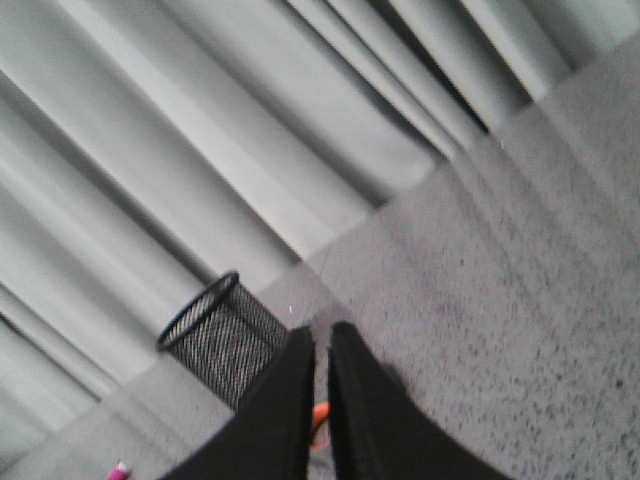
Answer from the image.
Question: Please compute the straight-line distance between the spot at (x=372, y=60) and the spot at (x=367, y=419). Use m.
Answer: 0.557 m

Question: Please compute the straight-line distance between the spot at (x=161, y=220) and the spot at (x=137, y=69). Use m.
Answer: 0.206 m

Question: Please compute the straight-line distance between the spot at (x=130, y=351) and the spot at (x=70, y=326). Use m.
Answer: 0.106 m

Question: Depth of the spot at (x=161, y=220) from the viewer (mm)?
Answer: 703 mm

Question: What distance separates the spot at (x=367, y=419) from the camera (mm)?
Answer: 75 mm

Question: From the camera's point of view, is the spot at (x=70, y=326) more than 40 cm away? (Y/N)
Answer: Y

